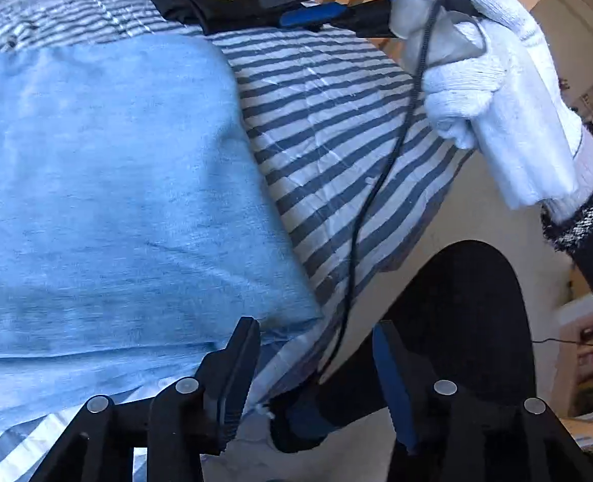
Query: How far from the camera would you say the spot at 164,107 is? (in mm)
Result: 208mm.
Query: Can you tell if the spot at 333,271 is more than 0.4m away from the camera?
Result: No.
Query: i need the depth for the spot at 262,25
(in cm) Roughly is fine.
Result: 36cm.
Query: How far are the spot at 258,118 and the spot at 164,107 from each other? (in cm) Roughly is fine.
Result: 9cm.
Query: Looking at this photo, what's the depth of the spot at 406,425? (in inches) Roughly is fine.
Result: 3in.
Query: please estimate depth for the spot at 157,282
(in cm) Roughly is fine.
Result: 15cm.
